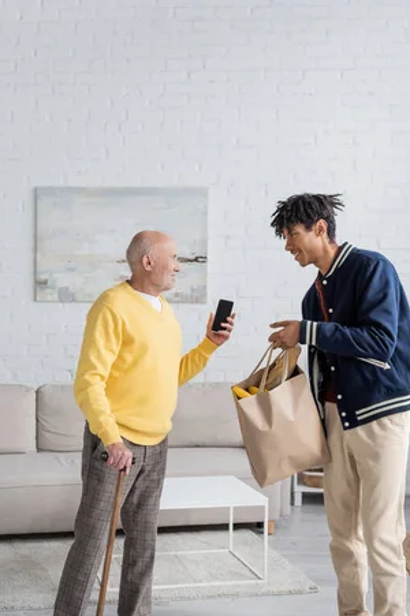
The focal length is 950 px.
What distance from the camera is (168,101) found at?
558cm

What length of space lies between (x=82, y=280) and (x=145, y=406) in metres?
2.77

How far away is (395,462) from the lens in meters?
2.82

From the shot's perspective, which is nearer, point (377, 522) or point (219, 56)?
point (377, 522)

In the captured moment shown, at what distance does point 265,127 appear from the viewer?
5.62 m

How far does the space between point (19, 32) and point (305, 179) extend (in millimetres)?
1888

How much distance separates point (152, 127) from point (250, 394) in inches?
116

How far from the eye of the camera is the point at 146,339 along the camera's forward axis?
2.84m

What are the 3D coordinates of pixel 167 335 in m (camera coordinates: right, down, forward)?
(-0.12, 0.08, 2.93)

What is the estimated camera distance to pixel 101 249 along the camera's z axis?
5.54 m

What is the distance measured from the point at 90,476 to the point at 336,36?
11.9 feet

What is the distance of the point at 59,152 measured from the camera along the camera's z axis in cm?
555

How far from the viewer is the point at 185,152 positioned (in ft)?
18.4

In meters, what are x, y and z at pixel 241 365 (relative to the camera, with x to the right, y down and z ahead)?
(0.22, 0.35, 5.69)

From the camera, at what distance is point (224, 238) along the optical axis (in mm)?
5631

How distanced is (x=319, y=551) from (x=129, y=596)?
156 cm

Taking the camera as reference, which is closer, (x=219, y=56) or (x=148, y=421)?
(x=148, y=421)

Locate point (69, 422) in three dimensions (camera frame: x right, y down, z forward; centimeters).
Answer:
(-73, 61, 502)

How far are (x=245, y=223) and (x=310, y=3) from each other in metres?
1.35

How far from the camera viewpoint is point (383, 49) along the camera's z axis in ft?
18.5

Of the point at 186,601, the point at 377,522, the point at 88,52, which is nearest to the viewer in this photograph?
the point at 377,522

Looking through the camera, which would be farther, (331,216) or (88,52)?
(88,52)

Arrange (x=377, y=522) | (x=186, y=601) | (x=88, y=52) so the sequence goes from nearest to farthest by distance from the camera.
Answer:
(x=377, y=522)
(x=186, y=601)
(x=88, y=52)
